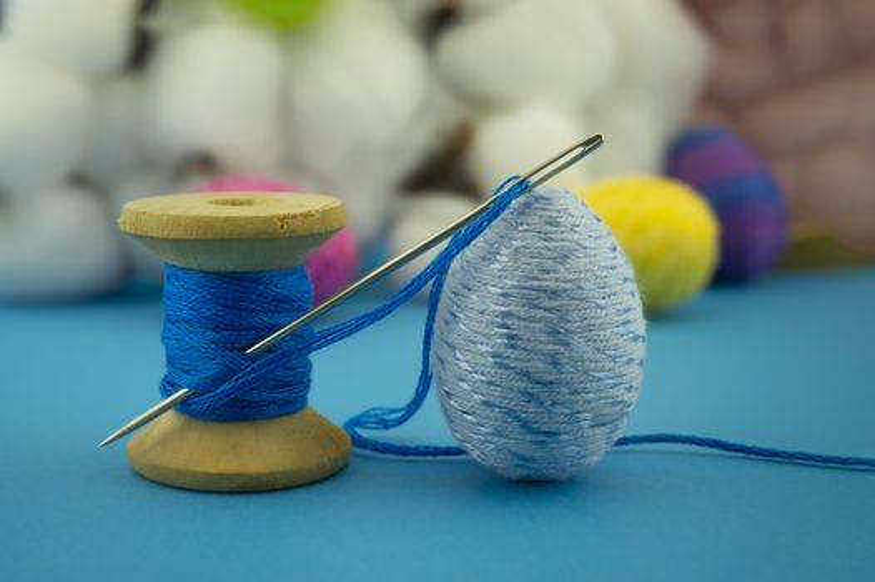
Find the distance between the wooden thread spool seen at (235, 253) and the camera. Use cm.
19.8 centimeters.
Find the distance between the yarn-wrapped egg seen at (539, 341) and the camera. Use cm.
19.4 centimeters.
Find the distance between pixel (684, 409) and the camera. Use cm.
23.6 centimeters.
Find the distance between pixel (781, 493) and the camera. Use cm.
20.4 centimeters.
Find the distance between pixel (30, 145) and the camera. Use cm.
29.6 centimeters.
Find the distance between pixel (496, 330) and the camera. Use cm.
19.5 centimeters.
